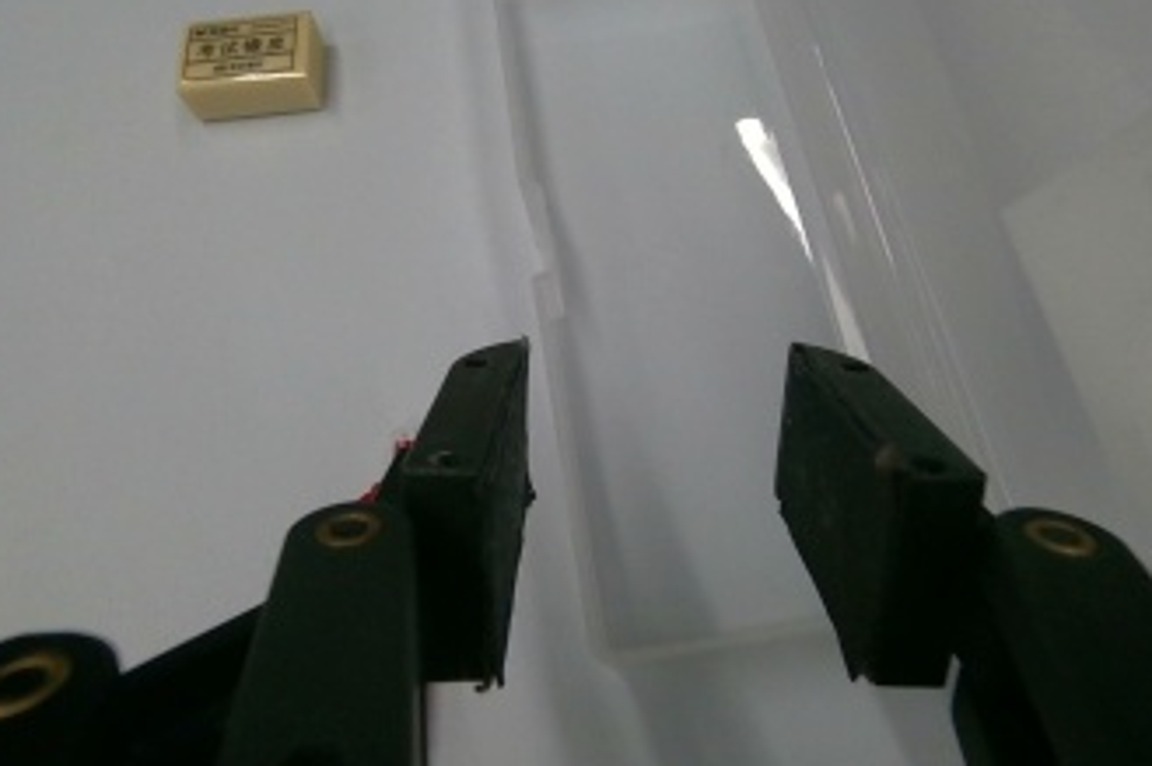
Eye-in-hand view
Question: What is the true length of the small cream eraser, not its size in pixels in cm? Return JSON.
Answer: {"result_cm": 3.4}

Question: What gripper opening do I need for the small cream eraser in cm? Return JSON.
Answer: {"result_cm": 2.4}

